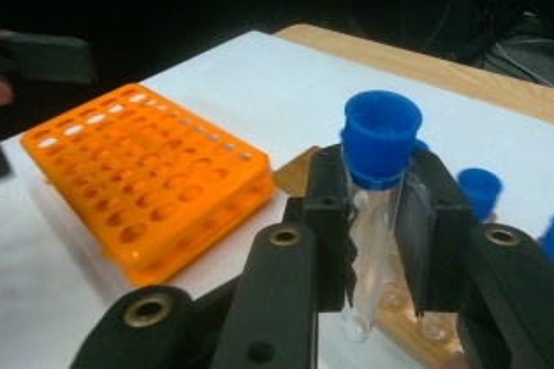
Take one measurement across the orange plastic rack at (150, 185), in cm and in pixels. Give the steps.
Actual size ≈ 12.2 cm
Edges: (82, 217), (208, 122)
Size in pixels = sqrt((208 - 82)^2 + (217 - 122)^2) = 158 px
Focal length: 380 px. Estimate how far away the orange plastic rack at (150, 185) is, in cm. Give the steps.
Distance from the camera = focal length * actual size / size in pixels = 380 * 12.2 / 158 = 29.3 cm
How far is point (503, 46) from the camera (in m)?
1.877
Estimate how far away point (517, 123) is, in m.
0.364
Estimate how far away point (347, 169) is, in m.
0.076
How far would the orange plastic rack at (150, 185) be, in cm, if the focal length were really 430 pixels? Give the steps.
Distance from the camera = focal length * actual size / size in pixels = 430 * 12.2 / 158 = 33.2 cm
